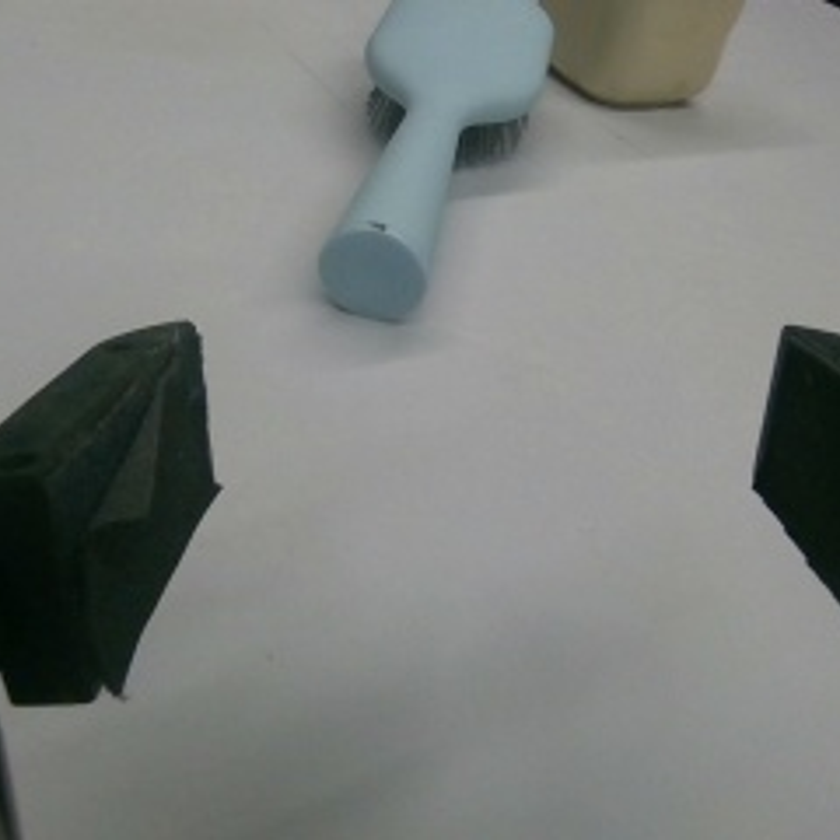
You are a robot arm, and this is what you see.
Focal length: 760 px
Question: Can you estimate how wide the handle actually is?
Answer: Approximately 25 millimetres

